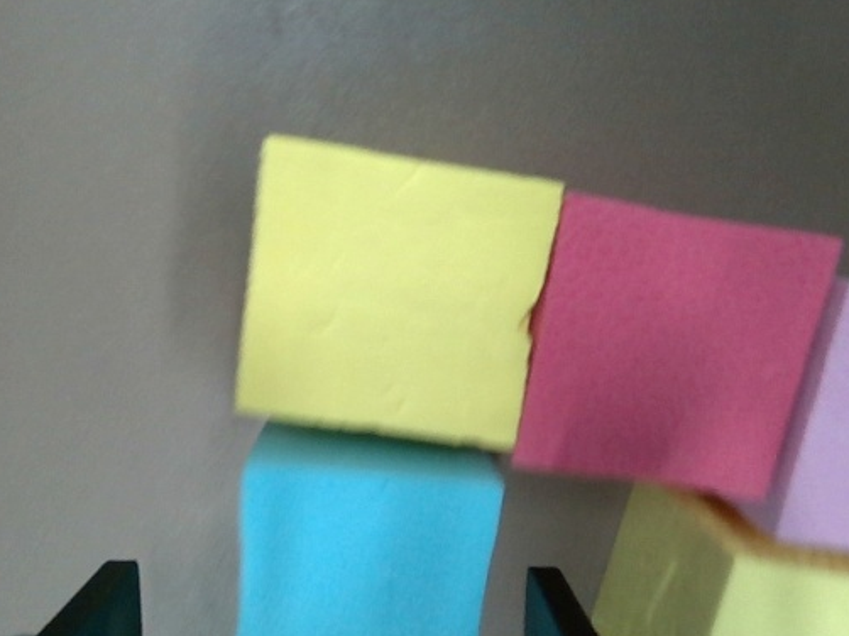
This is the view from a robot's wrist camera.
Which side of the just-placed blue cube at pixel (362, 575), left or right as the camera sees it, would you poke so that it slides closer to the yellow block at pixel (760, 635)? left
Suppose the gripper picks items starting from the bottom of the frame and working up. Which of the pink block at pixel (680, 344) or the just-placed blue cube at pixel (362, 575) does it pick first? the just-placed blue cube
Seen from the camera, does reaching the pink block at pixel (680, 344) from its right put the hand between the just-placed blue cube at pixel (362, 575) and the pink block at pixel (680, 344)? no
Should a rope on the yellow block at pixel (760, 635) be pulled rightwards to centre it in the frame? no
